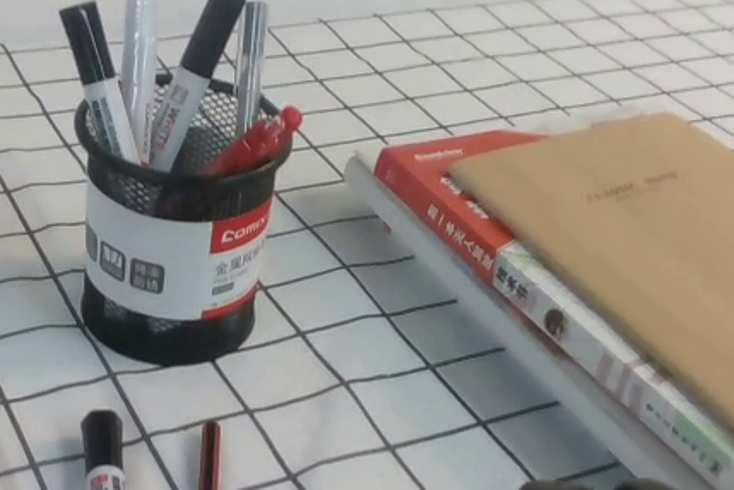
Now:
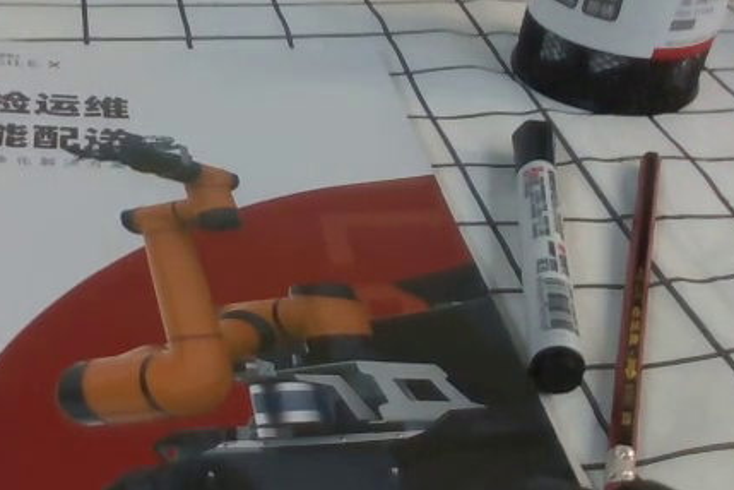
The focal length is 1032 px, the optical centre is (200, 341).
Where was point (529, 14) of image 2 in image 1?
[88, 277]
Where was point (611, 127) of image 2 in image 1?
[177, 384]
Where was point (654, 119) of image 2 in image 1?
[217, 363]
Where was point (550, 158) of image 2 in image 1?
[115, 459]
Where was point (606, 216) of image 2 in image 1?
out of view
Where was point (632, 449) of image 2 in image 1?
out of view
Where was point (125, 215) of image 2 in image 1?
out of view
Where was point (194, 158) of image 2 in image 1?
out of view
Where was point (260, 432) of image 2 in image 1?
out of view
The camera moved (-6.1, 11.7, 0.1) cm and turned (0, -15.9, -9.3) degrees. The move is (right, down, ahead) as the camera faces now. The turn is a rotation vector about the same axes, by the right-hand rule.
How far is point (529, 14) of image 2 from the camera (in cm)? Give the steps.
In image 1: (88, 277)
Lens distortion: small
Without the rotation = (88, 277) rotated by (0, 15.9, 9.3) degrees = (387, 282)
Parallax in y = 282 - 14 = 268 px
Pixels from centre = 282 - 341 = -59 px
Depth = (focal length * move down - pixels from centre * move ahead) / parallax = (1032 * 11.7 - (-59) * 0.1) / 268 = (12074.4 - (-5.9)) / 268 = 12080.3 / 268 = 45.1 cm
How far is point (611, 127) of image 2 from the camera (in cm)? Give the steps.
In image 1: (177, 384)
Lens distortion: small
Without the rotation = (177, 384) rotated by (0, 15.9, 9.3) degrees = (461, 405)
Parallax in y = 405 - 127 = 278 px
Pixels from centre = 405 - 341 = 64 px
Depth = (focal length * move down - pixels from centre * move ahead) / parallax = (1032 * 11.7 - 64 * 0.1) / 278 = (12074.4 - 6.4) / 278 = 12068 / 278 = 43.4 cm
